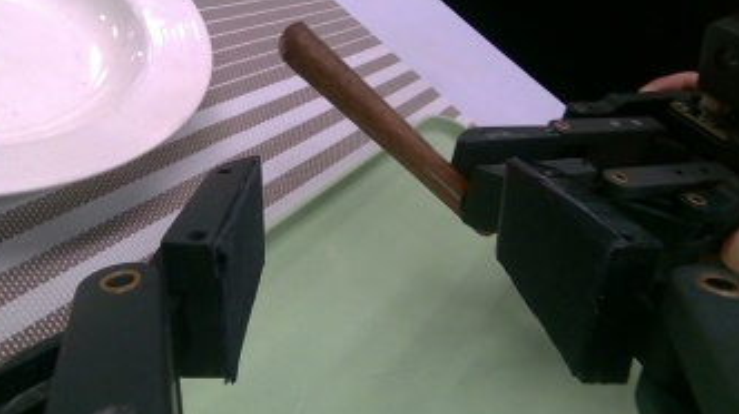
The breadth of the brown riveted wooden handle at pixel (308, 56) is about 0.4 inches.
